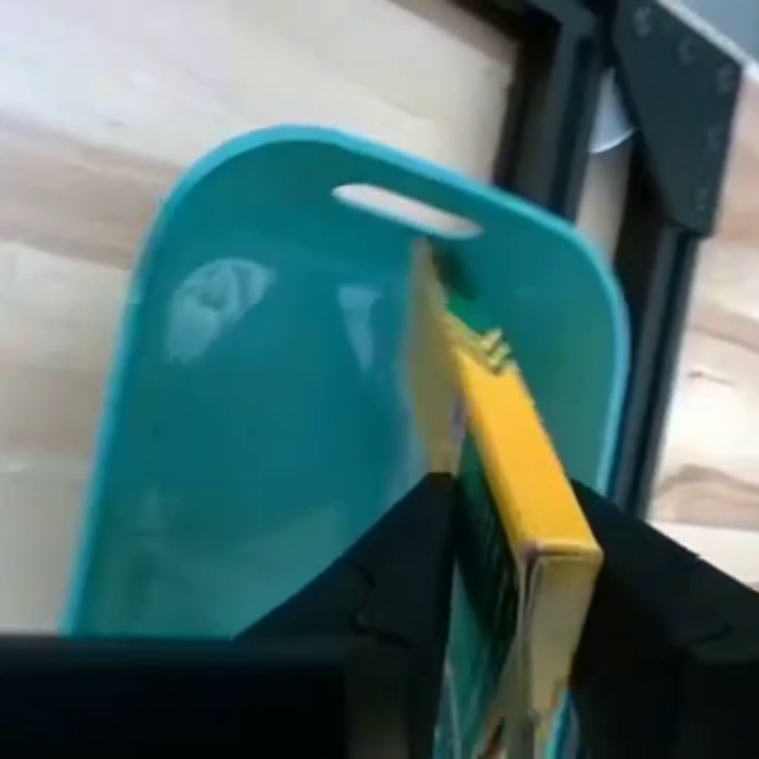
Input: Is the gap between the gripper fingertips and the yellow crayon box located at (x=500, y=507) larger than 60 millimetres, measured in a straight line? (Y/N)
Output: N.
Input: Would the teal tray located at (x=254, y=401) come within reach after the fingertips travel 39 millimetres straight toward it? (Y/N)
Output: N.
